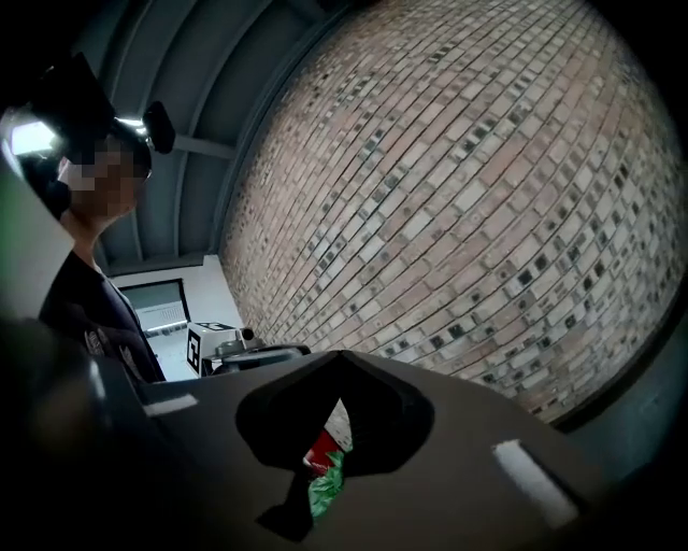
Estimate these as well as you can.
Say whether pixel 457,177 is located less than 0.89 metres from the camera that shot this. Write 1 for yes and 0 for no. 1
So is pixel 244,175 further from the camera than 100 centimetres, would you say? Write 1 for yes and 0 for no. 1
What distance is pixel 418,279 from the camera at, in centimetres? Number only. 54
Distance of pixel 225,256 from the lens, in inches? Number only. 67
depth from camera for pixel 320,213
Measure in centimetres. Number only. 76
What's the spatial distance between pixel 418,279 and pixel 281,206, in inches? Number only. 35
